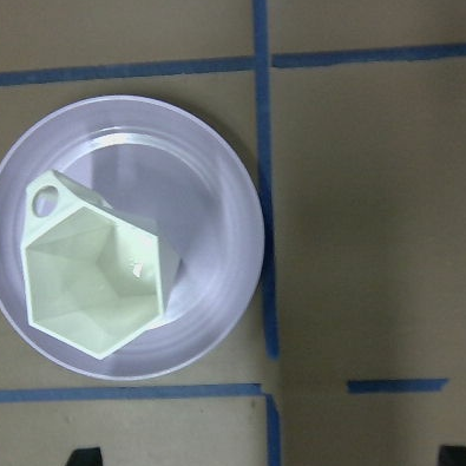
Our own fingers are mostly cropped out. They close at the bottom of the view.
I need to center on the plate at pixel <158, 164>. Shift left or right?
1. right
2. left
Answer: 2
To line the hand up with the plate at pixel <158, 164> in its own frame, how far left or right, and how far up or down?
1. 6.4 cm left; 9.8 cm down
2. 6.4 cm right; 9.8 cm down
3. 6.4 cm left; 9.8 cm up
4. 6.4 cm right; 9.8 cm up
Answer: 3
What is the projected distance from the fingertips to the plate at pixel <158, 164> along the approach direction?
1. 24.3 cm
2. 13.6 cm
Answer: 1
